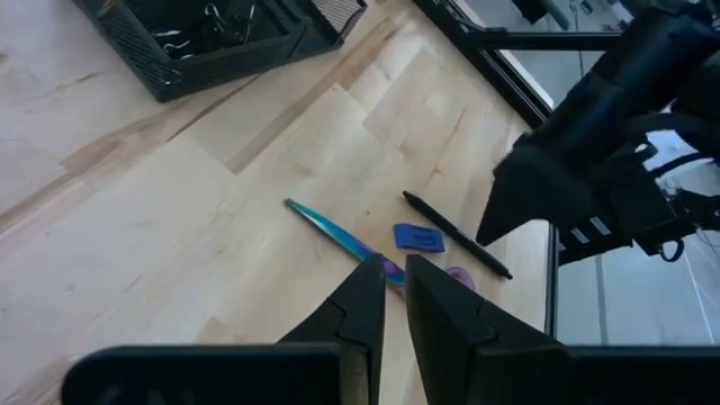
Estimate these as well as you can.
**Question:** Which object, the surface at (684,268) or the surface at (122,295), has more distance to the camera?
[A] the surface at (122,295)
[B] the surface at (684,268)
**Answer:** B

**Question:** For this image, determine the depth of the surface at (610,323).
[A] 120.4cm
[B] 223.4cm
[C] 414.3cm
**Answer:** B

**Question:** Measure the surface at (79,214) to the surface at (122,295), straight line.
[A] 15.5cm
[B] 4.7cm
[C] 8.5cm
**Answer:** B

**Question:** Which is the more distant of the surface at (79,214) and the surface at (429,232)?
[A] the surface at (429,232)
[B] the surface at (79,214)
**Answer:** A

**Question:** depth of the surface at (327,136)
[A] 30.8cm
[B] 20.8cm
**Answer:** A

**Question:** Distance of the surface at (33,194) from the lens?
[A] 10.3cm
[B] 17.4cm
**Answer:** B

